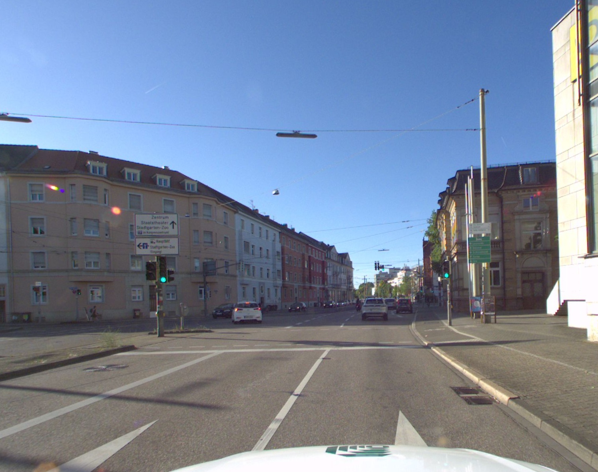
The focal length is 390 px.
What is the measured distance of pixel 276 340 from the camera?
544 inches

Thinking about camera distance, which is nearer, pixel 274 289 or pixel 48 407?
pixel 48 407

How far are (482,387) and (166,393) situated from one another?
527 cm

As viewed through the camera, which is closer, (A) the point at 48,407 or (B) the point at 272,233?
(A) the point at 48,407

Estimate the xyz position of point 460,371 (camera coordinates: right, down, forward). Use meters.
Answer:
(3.37, 2.76, 7.44)

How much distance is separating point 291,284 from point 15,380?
72474mm

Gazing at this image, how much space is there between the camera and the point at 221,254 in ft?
177

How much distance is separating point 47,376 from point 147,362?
6.64 feet

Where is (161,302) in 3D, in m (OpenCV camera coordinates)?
(-15.72, 7.83, 47.21)

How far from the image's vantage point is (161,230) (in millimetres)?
17104

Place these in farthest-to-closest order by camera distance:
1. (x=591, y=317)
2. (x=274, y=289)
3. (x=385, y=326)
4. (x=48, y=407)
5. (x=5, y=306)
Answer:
(x=274, y=289)
(x=5, y=306)
(x=385, y=326)
(x=591, y=317)
(x=48, y=407)

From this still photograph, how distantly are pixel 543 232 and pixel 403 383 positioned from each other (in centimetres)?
2948

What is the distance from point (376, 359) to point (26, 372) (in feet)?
25.5

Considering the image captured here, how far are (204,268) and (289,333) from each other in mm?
33661

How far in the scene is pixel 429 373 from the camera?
23.7 feet

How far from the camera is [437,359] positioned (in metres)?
8.83

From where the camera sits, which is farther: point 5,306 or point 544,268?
point 5,306

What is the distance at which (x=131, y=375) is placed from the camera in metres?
8.10

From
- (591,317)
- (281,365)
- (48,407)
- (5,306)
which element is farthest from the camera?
(5,306)

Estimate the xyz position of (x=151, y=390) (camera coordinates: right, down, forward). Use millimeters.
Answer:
(-2460, 2589, 6647)

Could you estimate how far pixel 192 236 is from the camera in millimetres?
50608

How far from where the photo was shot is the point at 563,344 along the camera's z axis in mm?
9026

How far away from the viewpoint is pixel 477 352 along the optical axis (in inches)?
357
